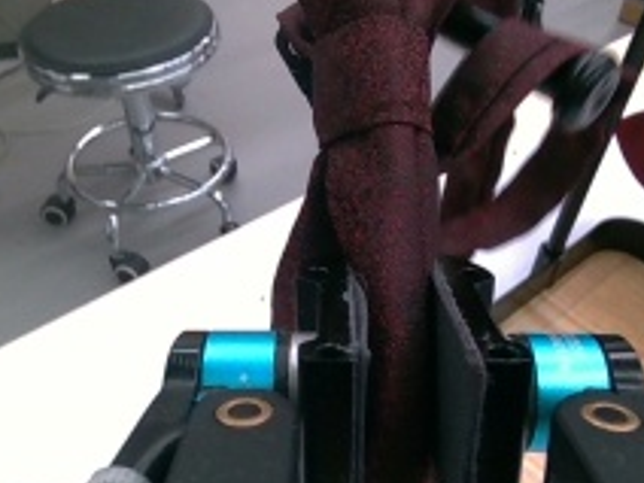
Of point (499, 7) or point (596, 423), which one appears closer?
point (596, 423)

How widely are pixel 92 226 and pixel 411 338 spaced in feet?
4.477

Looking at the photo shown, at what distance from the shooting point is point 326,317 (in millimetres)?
83

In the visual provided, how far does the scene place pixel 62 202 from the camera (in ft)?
4.425

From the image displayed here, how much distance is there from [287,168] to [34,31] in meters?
0.627

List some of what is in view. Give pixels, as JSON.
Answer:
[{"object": "dark red tie", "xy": [372, 189]}]

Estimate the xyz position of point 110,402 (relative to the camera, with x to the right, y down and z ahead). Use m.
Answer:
(-0.096, 0.073, 0.296)

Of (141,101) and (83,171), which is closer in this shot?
(141,101)

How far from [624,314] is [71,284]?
43.91 inches

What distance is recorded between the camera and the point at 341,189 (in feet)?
0.279

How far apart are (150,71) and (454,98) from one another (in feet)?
3.215

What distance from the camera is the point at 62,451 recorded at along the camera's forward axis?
276 millimetres

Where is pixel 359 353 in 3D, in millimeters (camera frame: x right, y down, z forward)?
(4, 13, 77)

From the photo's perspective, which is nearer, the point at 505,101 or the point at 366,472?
the point at 366,472

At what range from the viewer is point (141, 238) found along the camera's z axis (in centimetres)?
133.9

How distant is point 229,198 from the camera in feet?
4.736

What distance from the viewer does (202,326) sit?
0.341 metres

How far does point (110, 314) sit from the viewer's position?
1.125ft
